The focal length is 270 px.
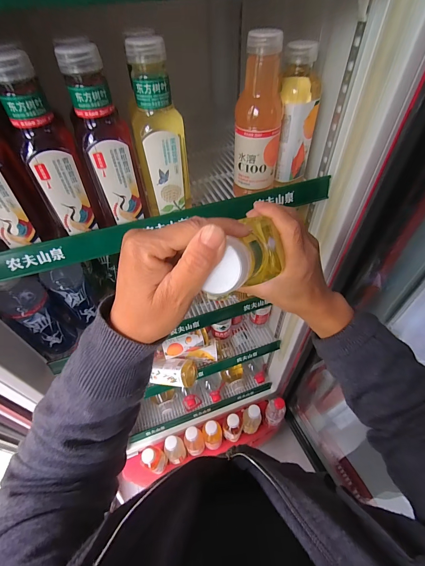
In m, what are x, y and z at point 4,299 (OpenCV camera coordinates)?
(-0.332, 0.027, 0.437)

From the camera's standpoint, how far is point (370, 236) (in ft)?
1.333

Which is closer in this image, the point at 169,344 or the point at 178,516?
the point at 178,516

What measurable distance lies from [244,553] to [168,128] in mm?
416

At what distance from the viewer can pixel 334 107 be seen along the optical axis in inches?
15.54

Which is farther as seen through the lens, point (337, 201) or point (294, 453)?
point (294, 453)

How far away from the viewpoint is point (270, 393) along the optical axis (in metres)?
1.095

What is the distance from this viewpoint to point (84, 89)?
274mm

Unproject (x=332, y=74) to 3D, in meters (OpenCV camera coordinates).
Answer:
(0.169, -0.294, 0.386)

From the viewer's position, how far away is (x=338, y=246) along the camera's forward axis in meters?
0.497

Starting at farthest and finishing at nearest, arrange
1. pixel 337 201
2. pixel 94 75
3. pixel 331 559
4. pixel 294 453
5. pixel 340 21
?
pixel 294 453
pixel 337 201
pixel 340 21
pixel 94 75
pixel 331 559

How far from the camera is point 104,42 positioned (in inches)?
12.46

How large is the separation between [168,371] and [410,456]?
1.828 ft

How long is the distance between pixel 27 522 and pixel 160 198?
351 mm

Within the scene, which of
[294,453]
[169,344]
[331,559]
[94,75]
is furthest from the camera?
[294,453]

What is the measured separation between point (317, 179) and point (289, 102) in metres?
0.138

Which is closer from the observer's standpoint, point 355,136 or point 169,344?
point 355,136

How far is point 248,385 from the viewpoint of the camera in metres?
1.075

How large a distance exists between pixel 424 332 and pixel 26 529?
1.476m

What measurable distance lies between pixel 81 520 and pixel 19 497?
0.056 meters

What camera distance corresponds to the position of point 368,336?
288 mm

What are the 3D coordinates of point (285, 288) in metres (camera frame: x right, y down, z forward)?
(0.074, 0.006, 0.279)

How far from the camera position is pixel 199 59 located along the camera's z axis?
0.660 m
